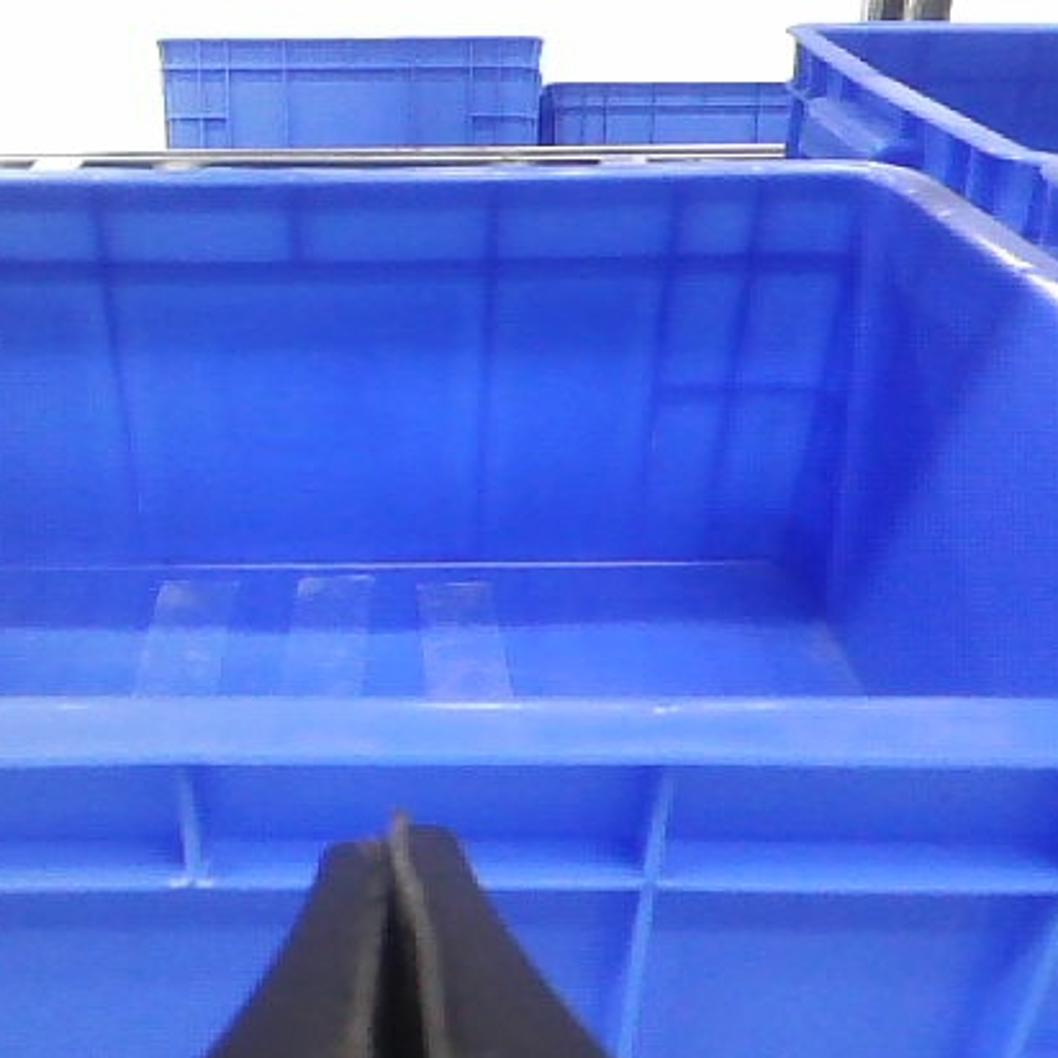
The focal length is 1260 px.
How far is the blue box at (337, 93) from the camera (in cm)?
138.2
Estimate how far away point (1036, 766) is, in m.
0.17
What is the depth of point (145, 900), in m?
0.20
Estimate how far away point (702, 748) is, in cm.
17.1
